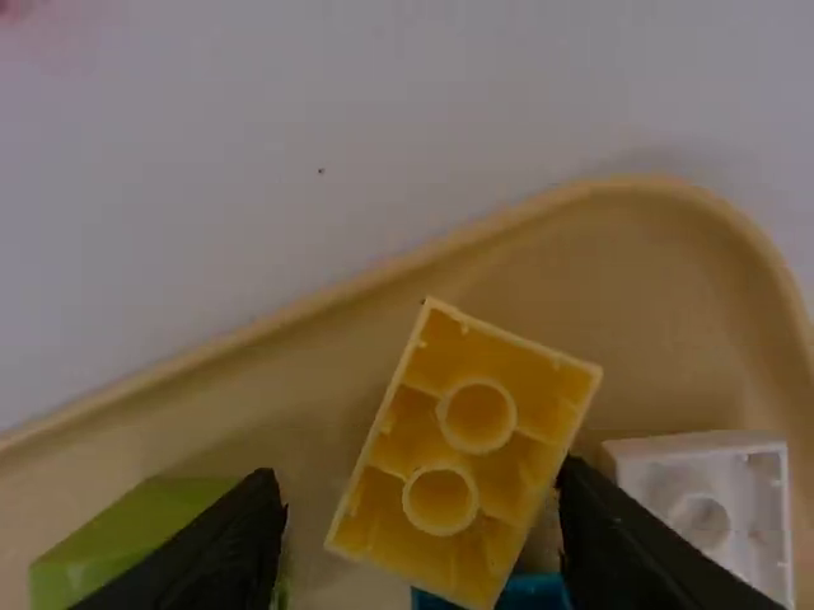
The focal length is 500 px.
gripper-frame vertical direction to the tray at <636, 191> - Up
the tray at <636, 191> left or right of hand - Right
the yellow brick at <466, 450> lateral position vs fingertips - Right by 7 millimeters
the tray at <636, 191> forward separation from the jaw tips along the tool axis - 31 millimeters
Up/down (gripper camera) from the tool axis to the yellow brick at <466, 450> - Up
